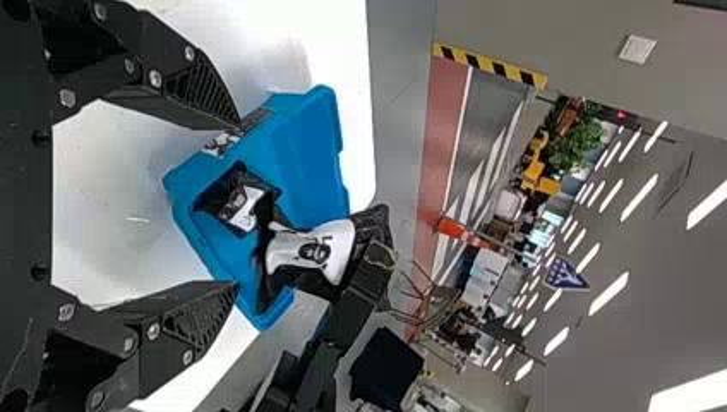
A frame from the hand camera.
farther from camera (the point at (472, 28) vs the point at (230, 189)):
the point at (472, 28)
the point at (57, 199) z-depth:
0.31 meters
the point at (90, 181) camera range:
0.33 meters
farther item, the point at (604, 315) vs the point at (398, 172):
the point at (604, 315)
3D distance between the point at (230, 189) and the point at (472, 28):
2.35 meters
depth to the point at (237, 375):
2.44 meters
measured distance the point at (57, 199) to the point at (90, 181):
0.03 meters
